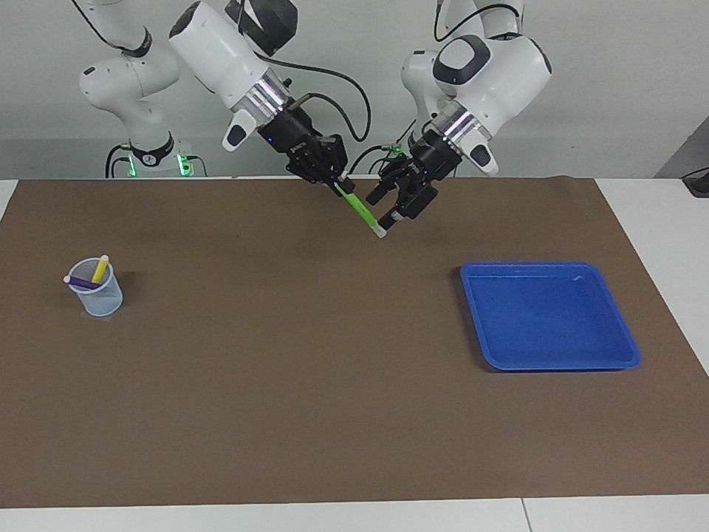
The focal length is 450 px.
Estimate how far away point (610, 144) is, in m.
2.030
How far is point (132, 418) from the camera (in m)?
0.861
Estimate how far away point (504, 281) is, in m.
1.049
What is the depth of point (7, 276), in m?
1.039
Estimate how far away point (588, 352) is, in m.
0.955
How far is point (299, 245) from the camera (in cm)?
110.8
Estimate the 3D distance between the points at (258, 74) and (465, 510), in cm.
78.1
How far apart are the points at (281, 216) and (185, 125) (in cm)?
91.7
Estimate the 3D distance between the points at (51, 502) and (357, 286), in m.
0.718
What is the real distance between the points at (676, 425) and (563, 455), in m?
0.251
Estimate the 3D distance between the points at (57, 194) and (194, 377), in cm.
65.1
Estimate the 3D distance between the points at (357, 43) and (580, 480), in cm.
143.4
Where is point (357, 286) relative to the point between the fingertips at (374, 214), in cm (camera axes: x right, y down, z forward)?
0.3, 13.7, 25.3
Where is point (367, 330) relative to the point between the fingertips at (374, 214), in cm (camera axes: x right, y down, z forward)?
1.6, 22.9, 18.5
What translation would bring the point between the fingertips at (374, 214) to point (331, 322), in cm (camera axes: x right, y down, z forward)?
-6.1, 21.3, 19.6
